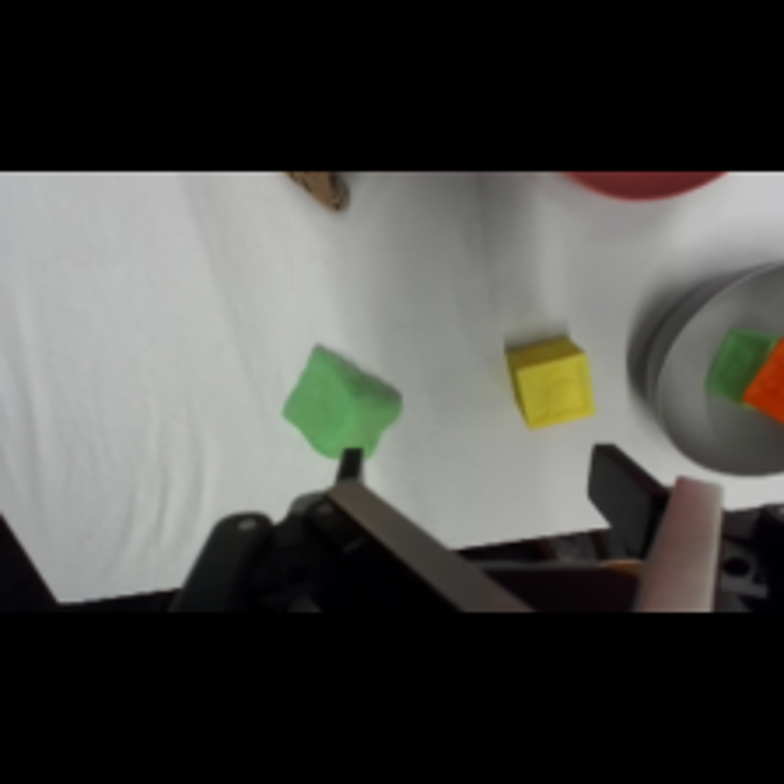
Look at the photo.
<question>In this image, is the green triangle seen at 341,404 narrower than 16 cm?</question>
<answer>yes</answer>
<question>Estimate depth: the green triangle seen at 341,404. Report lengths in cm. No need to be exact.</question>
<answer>It's 36 cm away.</answer>
